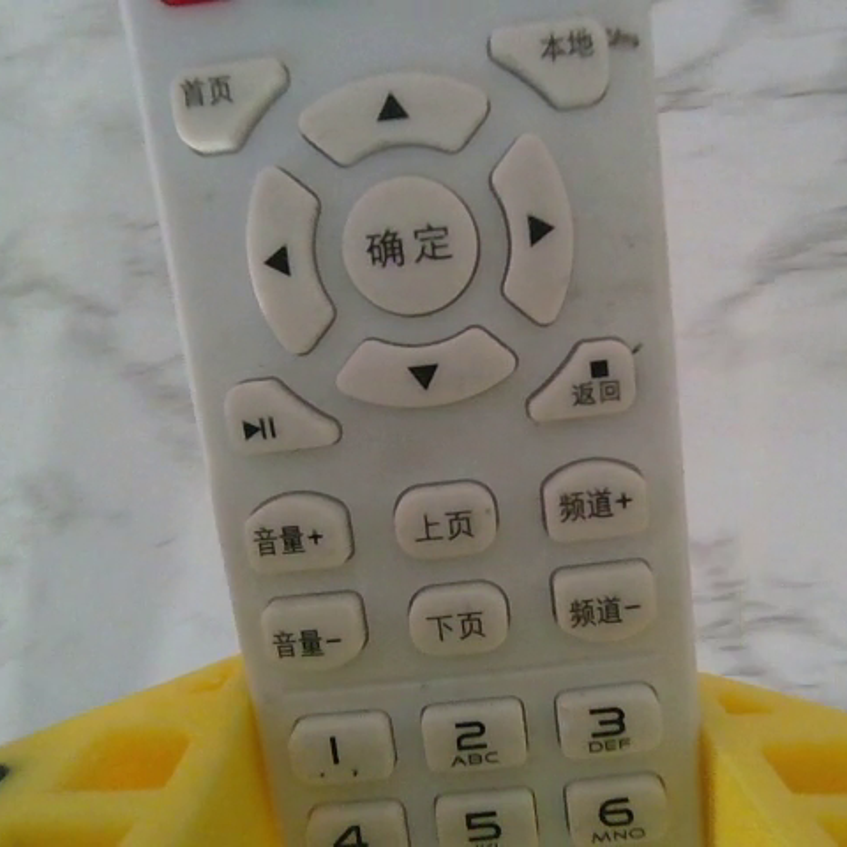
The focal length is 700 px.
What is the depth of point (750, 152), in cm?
19.4
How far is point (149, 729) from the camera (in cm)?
7.1
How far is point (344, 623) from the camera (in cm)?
7.3
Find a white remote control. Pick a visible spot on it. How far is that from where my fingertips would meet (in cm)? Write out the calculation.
Where the fingertips would meet: pixel (489, 697), depth: about 9.3 cm
White remote control: pixel (408, 189), depth: about 6.8 cm
Forward = object depth - fingertip depth = 6.8 - 9.3 = -2.5 cm
Right of the fingertips: about -0.8 cm
Down from the fingertips: about -5.9 cm
Distance = sqrt(forward^2 + right^2 + down^2) = sqrt((-2.5)^2 + (-0.8)^2 + (-5.9)^2) = 6.5 cm
